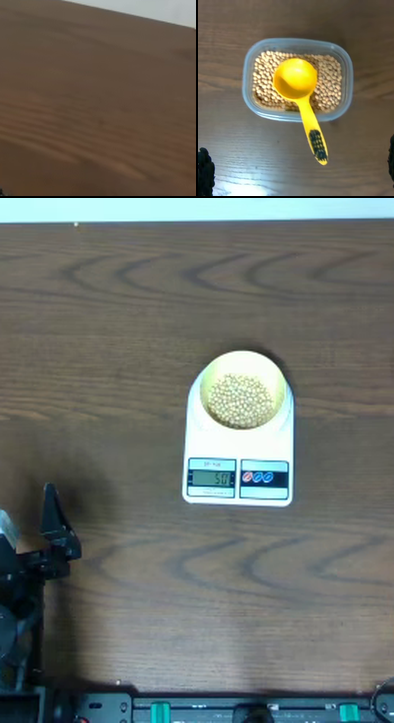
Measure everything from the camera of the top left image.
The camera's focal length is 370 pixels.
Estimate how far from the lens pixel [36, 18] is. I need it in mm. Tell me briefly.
Along the camera's viewing axis, pixel [36, 18] is 576 mm out.

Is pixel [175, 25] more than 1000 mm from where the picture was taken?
no

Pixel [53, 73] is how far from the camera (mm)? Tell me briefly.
Pixel [53, 73] lies at roughly 454 mm from the camera.

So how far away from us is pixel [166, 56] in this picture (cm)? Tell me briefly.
The camera is separated from pixel [166, 56] by 51 cm.

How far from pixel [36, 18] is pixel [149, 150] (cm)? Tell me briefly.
Measured point to point, pixel [149, 150] and pixel [36, 18] are 31 cm apart.

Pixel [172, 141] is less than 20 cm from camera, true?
no

